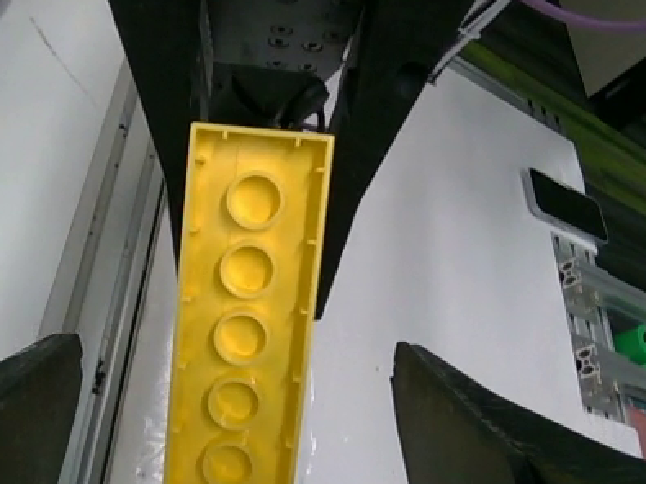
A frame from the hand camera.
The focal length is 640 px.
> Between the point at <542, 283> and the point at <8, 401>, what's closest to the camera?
The point at <8, 401>
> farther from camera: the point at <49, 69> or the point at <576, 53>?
The point at <576, 53>
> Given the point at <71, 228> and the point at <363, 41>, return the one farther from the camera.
The point at <71, 228>
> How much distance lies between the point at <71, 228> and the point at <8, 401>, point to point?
Approx. 39.2 cm
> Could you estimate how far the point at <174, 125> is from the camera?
Approx. 15.6 cm
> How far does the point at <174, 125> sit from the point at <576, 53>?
Approx. 427.0 cm
